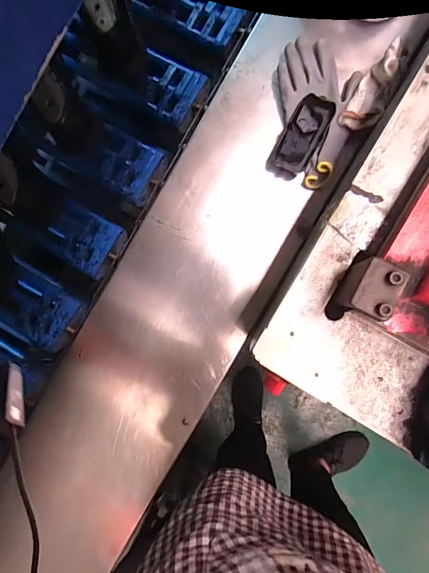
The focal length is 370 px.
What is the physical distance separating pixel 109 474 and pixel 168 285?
12.05 inches

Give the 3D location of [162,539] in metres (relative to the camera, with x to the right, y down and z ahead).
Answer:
(-0.068, 0.333, 0.485)

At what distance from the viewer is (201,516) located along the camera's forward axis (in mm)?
487

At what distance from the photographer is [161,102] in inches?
23.83

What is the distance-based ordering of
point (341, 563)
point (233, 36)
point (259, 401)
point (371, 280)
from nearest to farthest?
point (371, 280)
point (341, 563)
point (233, 36)
point (259, 401)

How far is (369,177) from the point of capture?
391mm

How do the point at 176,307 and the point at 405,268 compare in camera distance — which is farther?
the point at 176,307

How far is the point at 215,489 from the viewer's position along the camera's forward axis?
0.567m

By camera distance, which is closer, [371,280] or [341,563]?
[371,280]

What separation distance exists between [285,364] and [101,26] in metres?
0.524

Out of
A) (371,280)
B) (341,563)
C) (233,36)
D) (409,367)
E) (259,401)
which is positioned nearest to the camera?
(371,280)

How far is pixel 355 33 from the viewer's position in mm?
558

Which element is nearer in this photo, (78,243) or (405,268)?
(405,268)

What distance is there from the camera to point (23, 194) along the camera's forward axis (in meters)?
0.582

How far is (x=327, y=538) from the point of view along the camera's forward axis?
1.804ft

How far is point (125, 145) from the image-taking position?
60.0 centimetres

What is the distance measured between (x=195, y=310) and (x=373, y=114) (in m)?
0.372

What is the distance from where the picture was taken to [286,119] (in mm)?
545

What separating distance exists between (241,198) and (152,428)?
1.236ft

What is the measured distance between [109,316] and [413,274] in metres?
0.418

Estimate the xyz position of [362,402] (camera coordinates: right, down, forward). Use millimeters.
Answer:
(152, 120, 380)

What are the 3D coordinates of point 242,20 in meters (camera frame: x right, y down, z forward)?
(0.046, -0.431, 0.599)

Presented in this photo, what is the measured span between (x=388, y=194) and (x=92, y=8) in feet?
1.574
